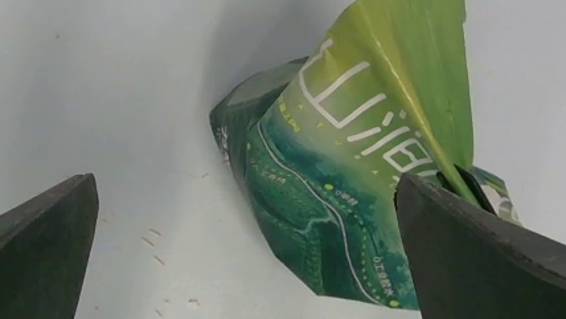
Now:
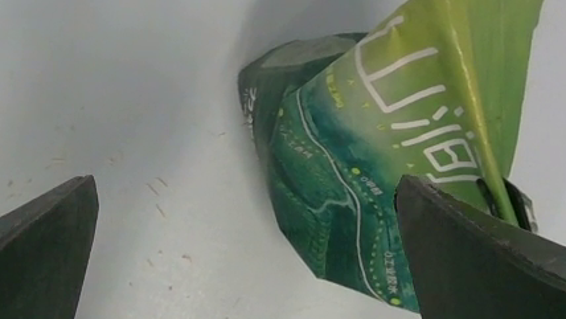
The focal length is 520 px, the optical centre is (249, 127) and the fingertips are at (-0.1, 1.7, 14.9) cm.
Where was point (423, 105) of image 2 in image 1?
[371, 114]
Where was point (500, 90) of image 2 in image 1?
[444, 85]
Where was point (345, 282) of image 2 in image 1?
[344, 294]
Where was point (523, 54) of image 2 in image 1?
[457, 48]
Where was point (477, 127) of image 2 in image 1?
[421, 125]
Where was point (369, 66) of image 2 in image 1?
[314, 89]
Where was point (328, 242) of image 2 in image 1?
[321, 259]
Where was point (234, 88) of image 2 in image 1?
[208, 129]
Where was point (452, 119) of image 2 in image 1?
[400, 122]
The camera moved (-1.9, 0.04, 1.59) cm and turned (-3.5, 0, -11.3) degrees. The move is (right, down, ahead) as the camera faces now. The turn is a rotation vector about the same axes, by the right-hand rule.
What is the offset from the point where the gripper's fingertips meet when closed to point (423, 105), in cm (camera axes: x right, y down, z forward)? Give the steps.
Same point in image 1: (371, 114)
Lens distortion: small
Corrected for the turn = (371, 114) rotated by (3.5, 0, 11.3) degrees = (375, 107)
Parallax in x = 375 − 423 = -48 px
Pixels from centre = 375 − 249 = 126 px
Depth = (focal length × move right − pixels from centre × move ahead) / parallax = (520 × (-1.9) − 126 × 1.59) / (-48) = (-988 − 200.34) / (-48) = -1188.34 / (-48) = 24.8 cm
Right of the camera = (x − centre x) × depth / focal length = (423 − 249) × 24.8 / 520 = 8.3 cm
Down from the camera = (y − centre y) × depth / focal length = (105 − 127) × 24.8 / 520 = -1.0 cm
From the fingertips = (right, down, depth) − fingertips = (8.3, -1.0, 24.8) − (-0.1, 1.7, 14.9) = (8.4, -2.7, 9.9) cm
If I closed now, would that point be between the fingertips? no
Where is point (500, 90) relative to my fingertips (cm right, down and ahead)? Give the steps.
Same point in image 1: (444, 85)
Lens distortion: small
Corrected for the turn = (444, 85) rotated by (3.5, 0, 11.3) degrees = (452, 92)
Parallax in x = 452 − 500 = -48 px
Pixels from centre = 452 − 249 = 203 px
Depth = (focal length × move right − pixels from centre × move ahead) / parallax = (520 × (-1.9) − 203 × 1.59) / (-48) = (-988 − 322.77) / (-48) = -1310.77 / (-48) = 27.3 cm
Right of the camera = (x − centre x) × depth / focal length = (500 − 249) × 27.3 / 520 = 13.2 cm
Down from the camera = (y − centre y) × depth / focal length = (90 − 127) × 27.3 / 520 = -1.9 cm
From the fingertips = (right, down, depth) − fingertips = (13.2, -1.9, 27.3) − (-0.1, 1.7, 14.9) = (13.3, -3.6, 12.4) cm
If I closed now, would that point be between the fingertips? no
